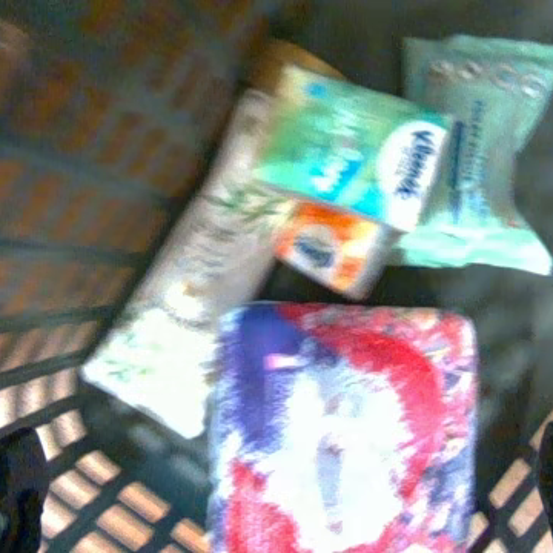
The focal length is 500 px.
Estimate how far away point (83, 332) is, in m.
0.27
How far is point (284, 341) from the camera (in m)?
0.23
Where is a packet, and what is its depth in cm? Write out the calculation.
Location: (486, 79)
Edges: (473, 263), (490, 38)
Span in the image = √((490 − 473)² + (263 − 38)²) = 226 px
Actual span ≈ 11.2 cm
Distance from the camera = focal length × actual span ÷ span in the image = 500 × 11.2 ÷ 226 = 24.8 cm
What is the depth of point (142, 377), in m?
0.28
